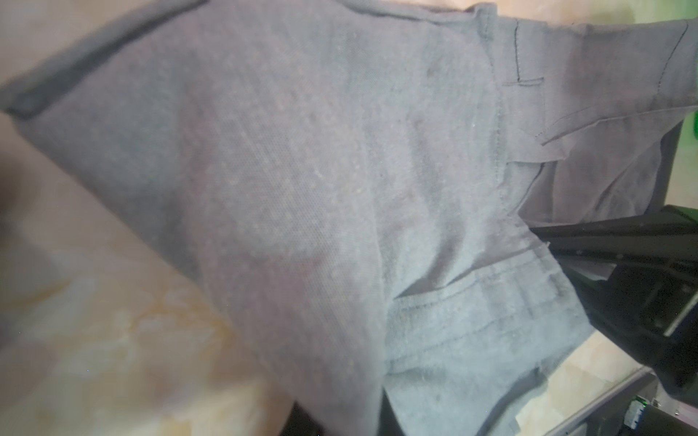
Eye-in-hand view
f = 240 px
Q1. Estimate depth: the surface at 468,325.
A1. 11.8 cm

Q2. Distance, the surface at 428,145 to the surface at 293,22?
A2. 7.3 cm

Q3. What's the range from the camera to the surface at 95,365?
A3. 8.6 cm

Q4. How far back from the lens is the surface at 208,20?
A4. 7.9 cm

